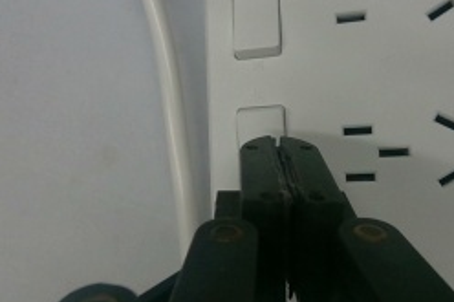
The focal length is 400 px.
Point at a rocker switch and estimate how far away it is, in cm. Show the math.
Pixel: (262, 121)
Edge pixels: (237, 127), (285, 123)
Span in the image = sqrt((285 - 237)^2 + (127 - 123)^2) = 48 px
Real span: about 1.4 cm
Distance from the camera = focal length * real span / span in the image = 400 * 1.4 / 48 = 11.7 cm
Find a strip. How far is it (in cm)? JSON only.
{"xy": [403, 64], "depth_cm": 10.7}
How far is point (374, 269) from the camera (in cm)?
6.1
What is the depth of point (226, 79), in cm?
11.9
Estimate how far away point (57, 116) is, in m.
0.162
